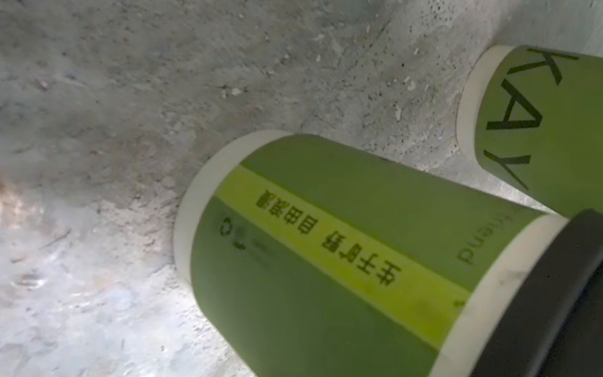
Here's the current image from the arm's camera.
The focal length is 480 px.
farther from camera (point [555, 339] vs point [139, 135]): Point [139, 135].
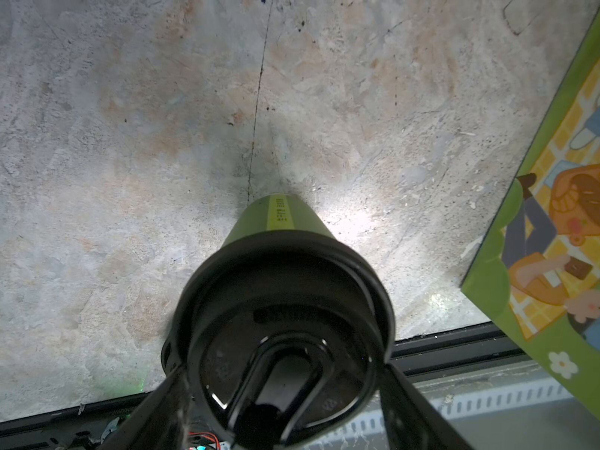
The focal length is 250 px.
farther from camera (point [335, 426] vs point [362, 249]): Point [362, 249].
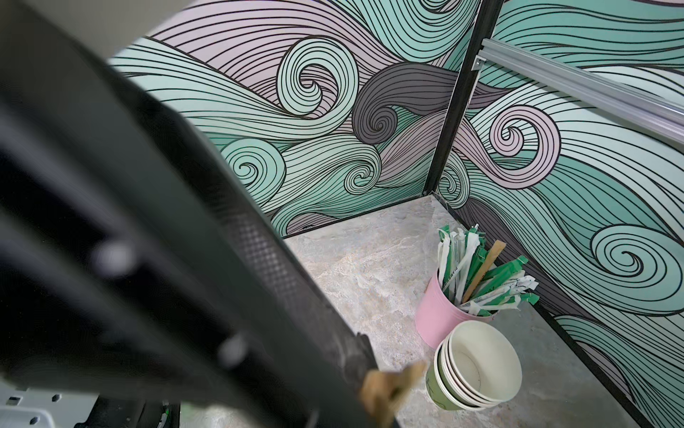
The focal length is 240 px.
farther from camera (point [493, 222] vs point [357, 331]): Point [493, 222].
